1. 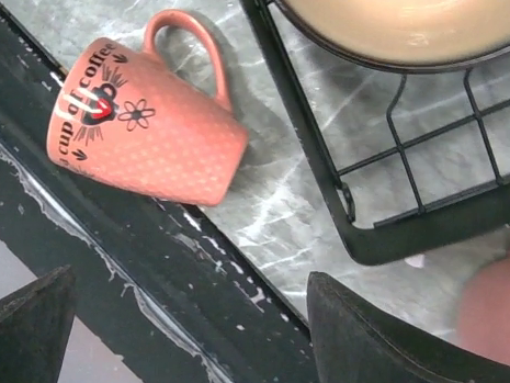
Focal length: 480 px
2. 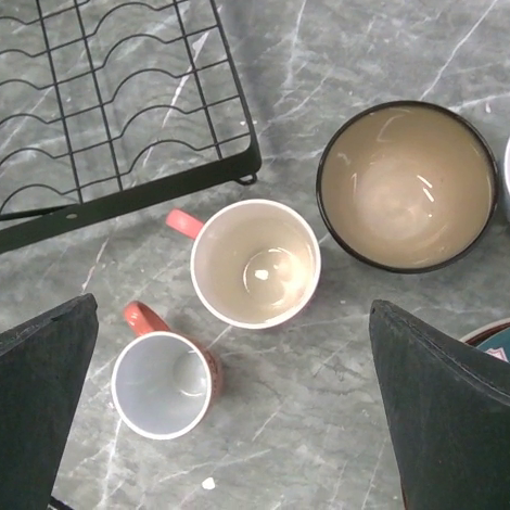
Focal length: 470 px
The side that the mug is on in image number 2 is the left.
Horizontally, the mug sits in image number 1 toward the left.
